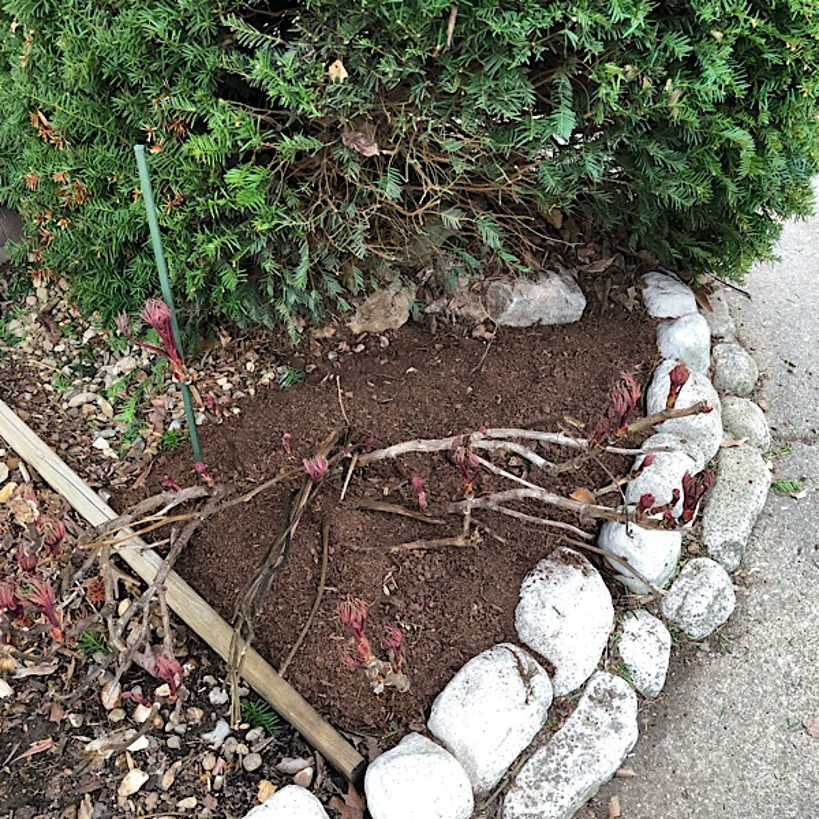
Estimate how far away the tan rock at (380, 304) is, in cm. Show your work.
Endpoints: (349, 329), (414, 287)
True span ≈ 29.7 cm
Span in pixels = √((414 - 349)² + (329 - 287)²) = 77 px
Focal length ≈ 860 px
Depth = focal length · true span / span in pixels = 860 · 29.7 / 77 = 331.7 cm
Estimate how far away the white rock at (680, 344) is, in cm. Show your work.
Endpoints: (698, 312), (698, 373)
True span ≈ 23.9 cm
Span in pixels = 373 - 312 = 61 px
Depth = focal length · true span / span in pixels = 860 · 23.9 / 61 = 337.0 cm
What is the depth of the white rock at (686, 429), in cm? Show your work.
Endpoints: (698, 373), (699, 465)
True span ≈ 33.9 cm
Span in pixels = √((699 - 698)² + (465 - 373)²) = 92 px
Depth = focal length · true span / span in pixels = 860 · 33.9 / 92 = 316.9 cm
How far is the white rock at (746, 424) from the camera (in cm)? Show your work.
Endpoints: (723, 397), (766, 453)
True span ≈ 27.3 cm
Span in pixels = √((766 - 723)² + (453 - 397)²) = 71 px
Depth = focal length · true span / span in pixels = 860 · 27.3 / 71 = 330.7 cm
